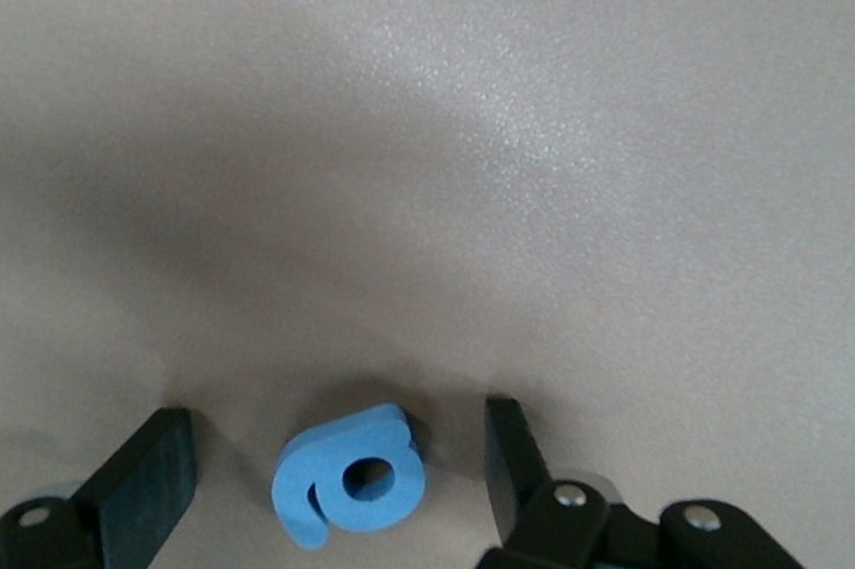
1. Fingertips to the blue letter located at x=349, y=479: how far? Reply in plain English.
About 21 mm straight-line.
